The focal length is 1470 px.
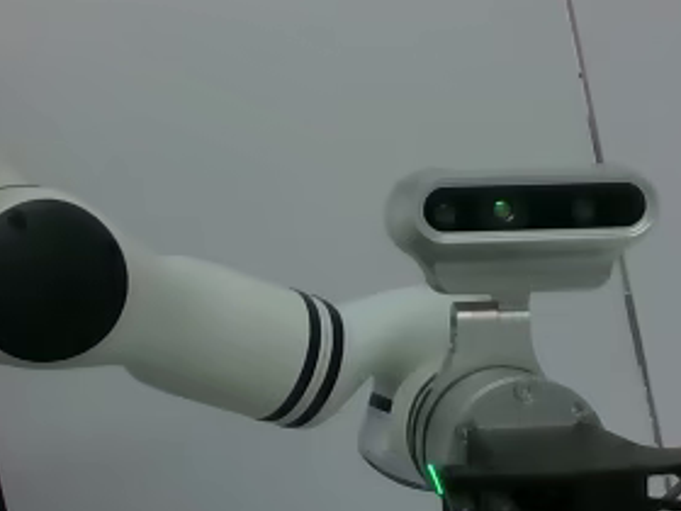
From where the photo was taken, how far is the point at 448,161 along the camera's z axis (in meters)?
0.897

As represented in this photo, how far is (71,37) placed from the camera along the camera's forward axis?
90.5 centimetres

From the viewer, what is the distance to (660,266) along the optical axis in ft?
2.932

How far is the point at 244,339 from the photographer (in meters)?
0.584

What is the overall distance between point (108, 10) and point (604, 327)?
35.9cm

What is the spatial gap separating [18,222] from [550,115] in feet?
1.461

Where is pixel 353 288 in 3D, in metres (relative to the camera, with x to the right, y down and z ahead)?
(0.008, 0.020, 0.906)

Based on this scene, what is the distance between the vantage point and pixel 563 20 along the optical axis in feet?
2.905

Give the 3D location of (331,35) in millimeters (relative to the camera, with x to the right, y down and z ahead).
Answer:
(-5, -133, 895)

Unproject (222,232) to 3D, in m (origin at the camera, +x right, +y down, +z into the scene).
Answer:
(-0.073, -0.014, 0.910)

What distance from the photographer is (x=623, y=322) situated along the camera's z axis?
900 mm

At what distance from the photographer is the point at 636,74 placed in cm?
88.6

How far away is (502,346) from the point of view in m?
0.577

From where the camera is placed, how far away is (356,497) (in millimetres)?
924
